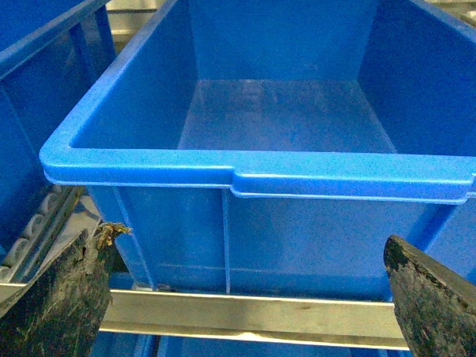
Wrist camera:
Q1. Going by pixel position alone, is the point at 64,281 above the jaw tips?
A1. No.

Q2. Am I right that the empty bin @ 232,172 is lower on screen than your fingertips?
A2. No.

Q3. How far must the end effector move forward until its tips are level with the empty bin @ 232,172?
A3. 67 mm.

